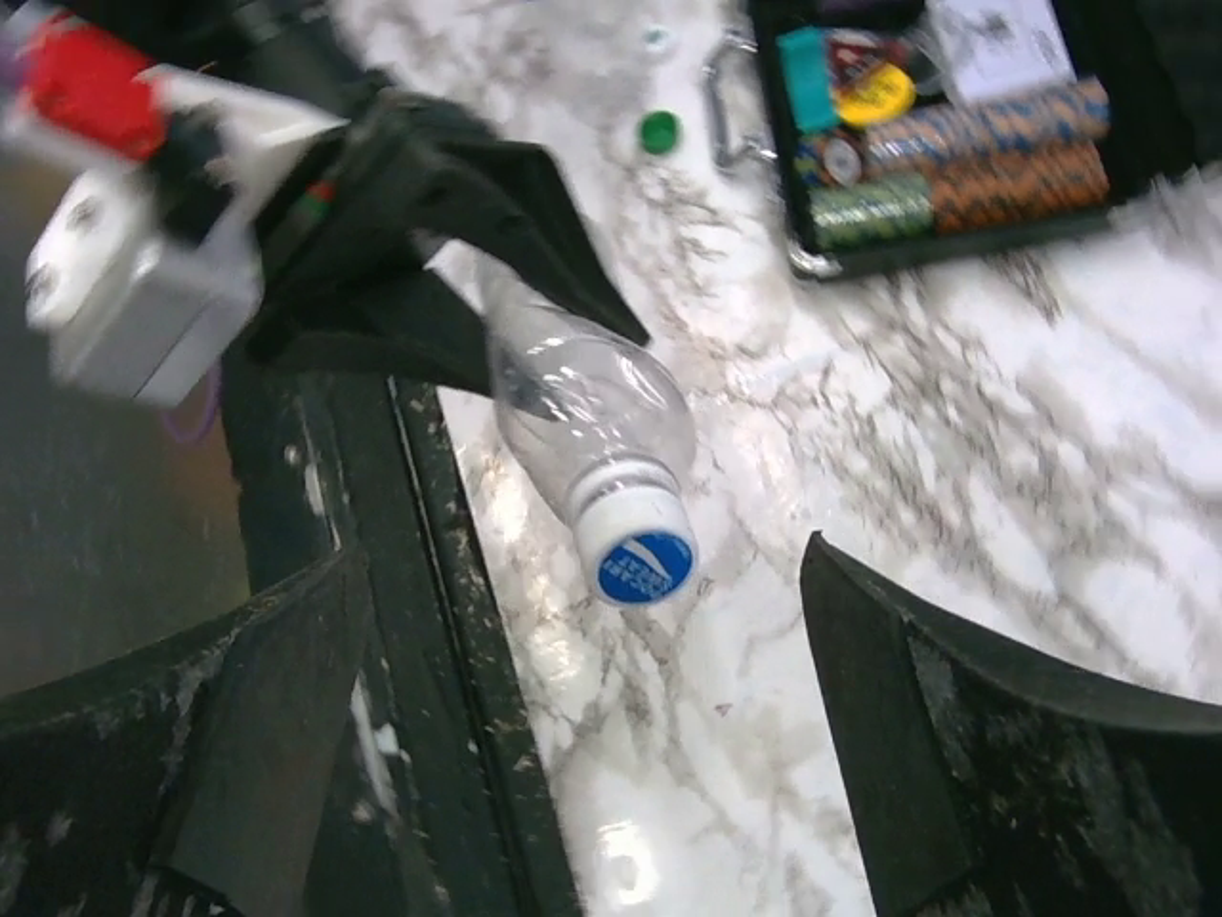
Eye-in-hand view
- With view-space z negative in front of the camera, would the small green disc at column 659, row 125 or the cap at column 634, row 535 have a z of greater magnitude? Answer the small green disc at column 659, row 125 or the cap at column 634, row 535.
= the small green disc
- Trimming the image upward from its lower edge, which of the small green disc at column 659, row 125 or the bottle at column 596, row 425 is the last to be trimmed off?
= the small green disc
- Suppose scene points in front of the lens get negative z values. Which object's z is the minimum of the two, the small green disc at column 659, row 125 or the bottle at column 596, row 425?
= the small green disc
